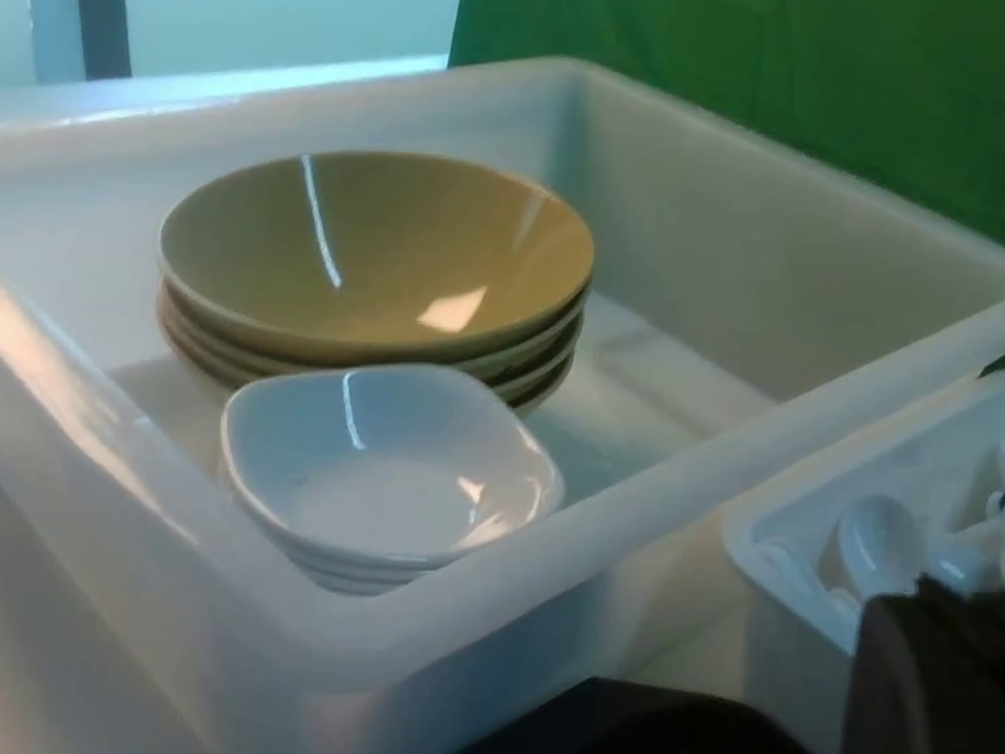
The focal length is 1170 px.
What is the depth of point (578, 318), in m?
0.59
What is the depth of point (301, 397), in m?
0.49
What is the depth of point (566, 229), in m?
0.63
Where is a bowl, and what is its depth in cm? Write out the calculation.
Location: (355, 258)
Opposite edges: (161, 258), (593, 258)
Apparent size = 593 - 161 = 432 px
True size ≈ 22.6 cm
Distance = focal length × true size / apparent size = 1170 × 22.6 / 432 = 61.2 cm
